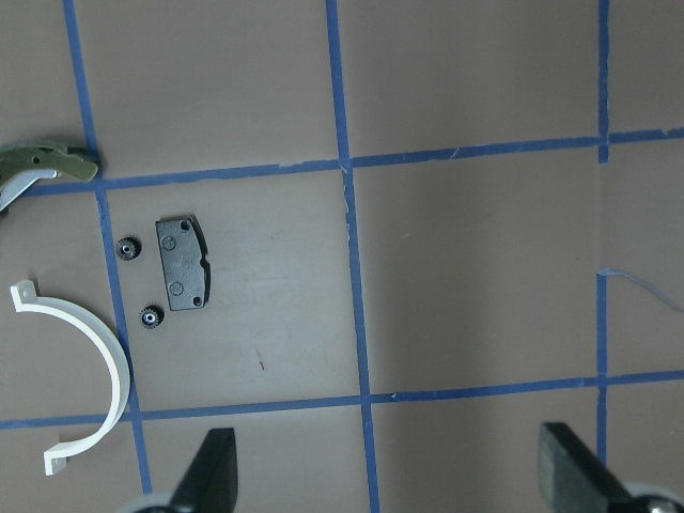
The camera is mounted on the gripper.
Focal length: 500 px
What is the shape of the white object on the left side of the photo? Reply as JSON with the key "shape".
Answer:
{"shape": "curved arc"}
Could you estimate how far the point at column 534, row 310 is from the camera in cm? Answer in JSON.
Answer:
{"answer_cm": 49.2}
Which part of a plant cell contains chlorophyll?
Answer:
The chloroplasts
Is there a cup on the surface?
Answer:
No, there is no cup on the surface.
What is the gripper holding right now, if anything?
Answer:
Nothing
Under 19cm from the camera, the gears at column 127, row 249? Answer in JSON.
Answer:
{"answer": false}
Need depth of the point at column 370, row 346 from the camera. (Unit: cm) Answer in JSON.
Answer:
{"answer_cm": 50.1}
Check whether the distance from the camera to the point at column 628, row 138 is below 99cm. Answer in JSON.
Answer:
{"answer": true}
